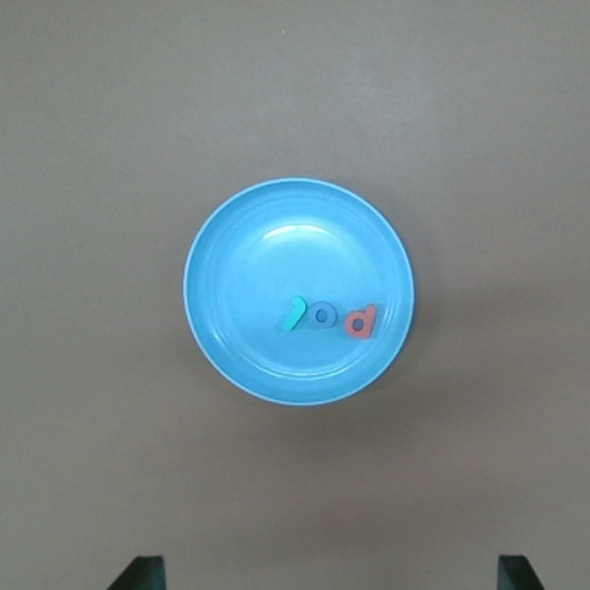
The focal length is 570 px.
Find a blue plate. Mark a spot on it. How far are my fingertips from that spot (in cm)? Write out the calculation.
Where the fingertips would meet: pixel (333, 568), depth ≈ 16.4 cm
Blue plate: pixel (298, 276), depth ≈ 50.1 cm
Ahead = object depth − fingertip depth = 50.1 − 16.4 = 33.7 cm
Right of the fingertips ≈ -5.2 cm
Down from the fingertips ≈ -13.2 cm
Distance = √(ahead² + right² + down²) = √(33.7² + (-5.2)² + (-13.2)²) = 36.6 cm
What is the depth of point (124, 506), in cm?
55.6
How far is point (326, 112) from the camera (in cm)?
47.1
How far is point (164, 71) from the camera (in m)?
0.460
